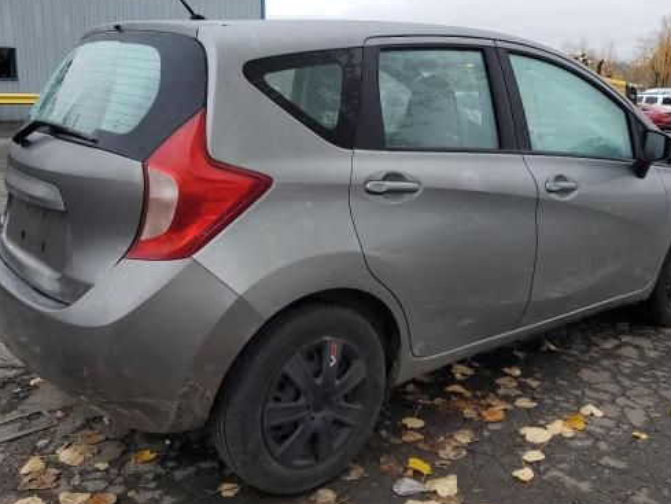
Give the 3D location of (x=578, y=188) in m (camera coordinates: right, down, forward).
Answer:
(1.19, -0.31, 3.29)

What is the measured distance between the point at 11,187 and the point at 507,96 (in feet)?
7.09

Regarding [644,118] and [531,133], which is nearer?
[531,133]

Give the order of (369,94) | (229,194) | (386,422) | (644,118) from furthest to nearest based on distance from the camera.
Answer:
(644,118)
(386,422)
(369,94)
(229,194)

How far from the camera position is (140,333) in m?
2.13

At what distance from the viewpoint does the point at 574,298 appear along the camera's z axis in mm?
3448

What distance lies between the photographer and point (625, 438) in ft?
9.85

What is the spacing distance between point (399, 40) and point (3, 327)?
192 cm

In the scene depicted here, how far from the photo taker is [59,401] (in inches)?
129

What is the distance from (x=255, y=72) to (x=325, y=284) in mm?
772

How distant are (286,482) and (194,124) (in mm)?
1317

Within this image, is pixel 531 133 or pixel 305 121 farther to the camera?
pixel 531 133

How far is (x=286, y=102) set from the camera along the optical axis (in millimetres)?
2370

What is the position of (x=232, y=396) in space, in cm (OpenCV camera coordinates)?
(-34, 48, 231)

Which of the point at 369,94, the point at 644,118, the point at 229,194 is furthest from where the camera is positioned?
the point at 644,118

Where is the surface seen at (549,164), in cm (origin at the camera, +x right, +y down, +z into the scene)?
(101, -42, 319)

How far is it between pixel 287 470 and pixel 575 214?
1.83 meters

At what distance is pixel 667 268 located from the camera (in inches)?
163

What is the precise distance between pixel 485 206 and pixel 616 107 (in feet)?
4.53

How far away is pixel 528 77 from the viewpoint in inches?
127

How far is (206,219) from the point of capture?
2161mm

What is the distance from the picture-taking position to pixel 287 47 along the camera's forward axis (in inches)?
95.6
